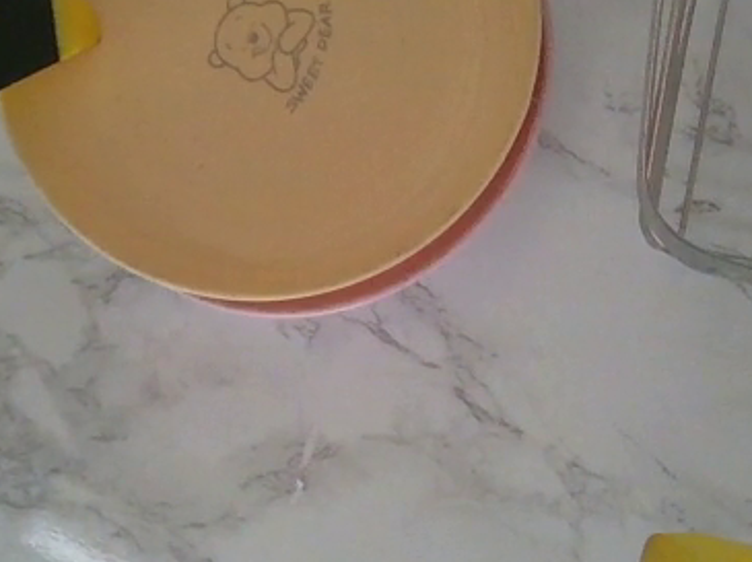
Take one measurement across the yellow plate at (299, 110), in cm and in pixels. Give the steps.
Real span ≈ 16.7 cm
Edges: (96, 25), (541, 65)
Span in pixels = √((541 − 96)² + (65 − 25)²) = 447 px
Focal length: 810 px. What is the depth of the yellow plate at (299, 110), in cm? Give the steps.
Depth = focal length × real span ÷ span in pixels = 810 × 16.7 ÷ 447 = 30.3 cm
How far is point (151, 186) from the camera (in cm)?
30.6
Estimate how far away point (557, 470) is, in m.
0.299
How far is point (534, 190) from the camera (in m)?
0.313
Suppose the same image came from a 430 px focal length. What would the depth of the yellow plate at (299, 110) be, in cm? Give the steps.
Depth = focal length × real span ÷ span in pixels = 430 × 16.7 ÷ 447 = 16.1 cm
